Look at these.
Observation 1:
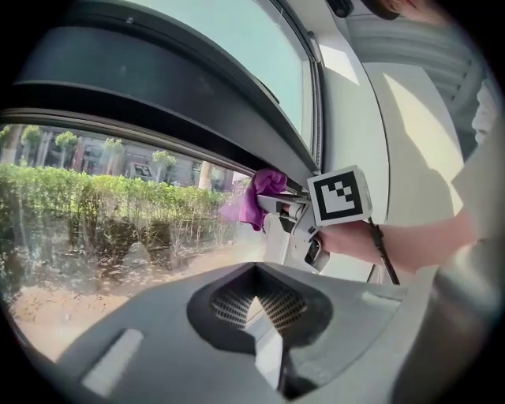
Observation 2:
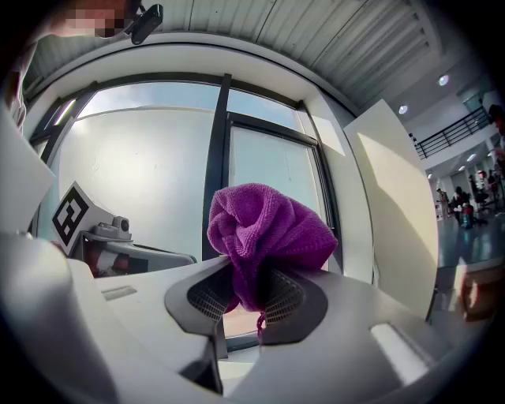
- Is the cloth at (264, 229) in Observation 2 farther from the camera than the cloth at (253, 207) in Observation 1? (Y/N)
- N
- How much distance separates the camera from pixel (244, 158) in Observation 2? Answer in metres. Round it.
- 0.80 metres
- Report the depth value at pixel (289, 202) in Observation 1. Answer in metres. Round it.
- 0.20 metres
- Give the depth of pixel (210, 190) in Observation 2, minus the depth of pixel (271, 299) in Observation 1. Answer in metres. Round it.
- 0.49 metres
